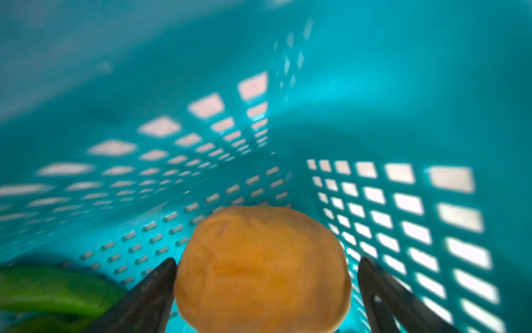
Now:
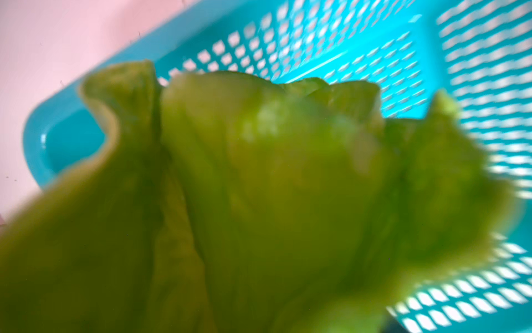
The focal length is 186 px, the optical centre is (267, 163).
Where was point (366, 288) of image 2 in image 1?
moved
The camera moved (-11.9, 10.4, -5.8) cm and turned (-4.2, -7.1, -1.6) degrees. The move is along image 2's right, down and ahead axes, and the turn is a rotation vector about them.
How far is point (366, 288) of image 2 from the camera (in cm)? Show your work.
In image 1: it moved, so can't triangulate
Depth by eye ≈ 7.4 cm
